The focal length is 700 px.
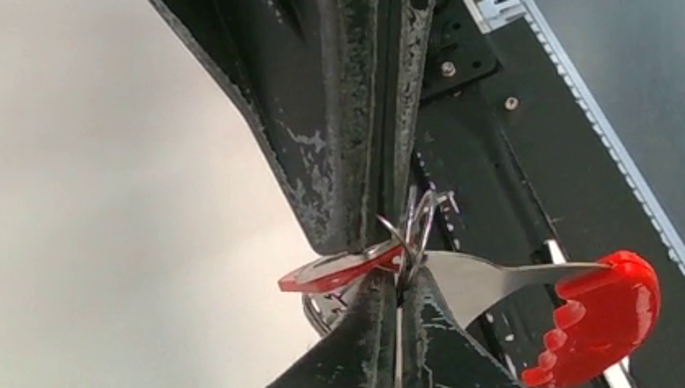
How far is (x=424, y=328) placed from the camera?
0.11 m

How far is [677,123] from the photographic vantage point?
448 millimetres

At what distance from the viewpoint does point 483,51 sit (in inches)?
20.02

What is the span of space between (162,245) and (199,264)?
0.116 feet

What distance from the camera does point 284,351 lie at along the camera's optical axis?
0.45 m

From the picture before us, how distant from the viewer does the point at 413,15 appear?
0.331ft

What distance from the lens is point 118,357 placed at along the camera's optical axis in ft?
1.57

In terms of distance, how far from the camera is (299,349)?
17.69 inches

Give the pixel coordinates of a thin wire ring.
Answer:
[419,230]

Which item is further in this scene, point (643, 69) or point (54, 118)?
point (54, 118)

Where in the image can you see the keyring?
[592,312]

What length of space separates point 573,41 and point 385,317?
44.0cm

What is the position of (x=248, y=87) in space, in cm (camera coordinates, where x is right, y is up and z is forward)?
(-1.6, 1.9, 12.4)

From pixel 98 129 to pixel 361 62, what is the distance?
1.702 feet

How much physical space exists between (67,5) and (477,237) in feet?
1.45

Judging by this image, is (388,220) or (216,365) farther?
(216,365)

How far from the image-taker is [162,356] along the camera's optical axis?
471 millimetres

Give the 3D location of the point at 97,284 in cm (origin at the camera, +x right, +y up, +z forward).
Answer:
(-17.1, -6.4, 51.1)

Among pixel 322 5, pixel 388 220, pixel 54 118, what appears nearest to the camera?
pixel 322 5
